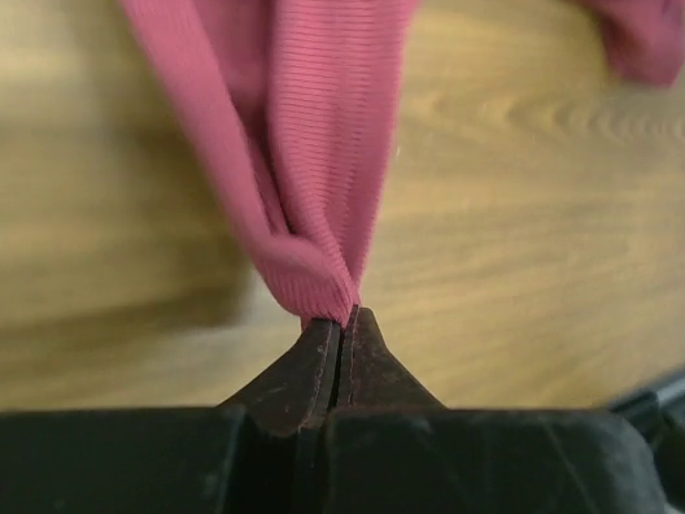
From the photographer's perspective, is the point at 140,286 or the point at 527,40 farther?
the point at 527,40

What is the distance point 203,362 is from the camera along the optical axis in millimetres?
174

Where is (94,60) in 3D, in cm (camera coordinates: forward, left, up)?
(13.6, 6.5, 5.2)

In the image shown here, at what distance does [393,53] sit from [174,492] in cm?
15.1

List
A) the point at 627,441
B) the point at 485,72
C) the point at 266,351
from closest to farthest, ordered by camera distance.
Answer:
the point at 627,441 < the point at 266,351 < the point at 485,72

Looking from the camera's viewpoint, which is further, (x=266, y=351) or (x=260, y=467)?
(x=266, y=351)

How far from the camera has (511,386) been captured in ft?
0.923

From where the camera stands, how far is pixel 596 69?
0.256 metres

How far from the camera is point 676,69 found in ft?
0.850

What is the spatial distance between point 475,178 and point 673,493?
1.012 ft

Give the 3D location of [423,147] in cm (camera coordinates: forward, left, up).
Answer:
(20.4, -3.3, 4.4)

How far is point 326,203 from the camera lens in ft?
0.510

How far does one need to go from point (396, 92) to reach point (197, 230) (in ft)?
0.251

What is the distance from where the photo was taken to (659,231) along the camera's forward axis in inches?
13.29

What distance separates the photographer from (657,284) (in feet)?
1.165

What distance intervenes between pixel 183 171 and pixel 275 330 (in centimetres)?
6.5

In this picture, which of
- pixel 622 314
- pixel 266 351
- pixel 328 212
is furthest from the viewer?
pixel 622 314

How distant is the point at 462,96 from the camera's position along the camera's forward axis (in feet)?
0.687

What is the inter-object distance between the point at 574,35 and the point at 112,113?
0.212m

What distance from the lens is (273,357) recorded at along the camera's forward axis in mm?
188

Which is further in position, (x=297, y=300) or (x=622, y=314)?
(x=622, y=314)

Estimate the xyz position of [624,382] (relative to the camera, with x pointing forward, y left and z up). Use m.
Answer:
(0.363, -0.209, -0.093)

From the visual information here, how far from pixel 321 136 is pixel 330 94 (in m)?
0.013
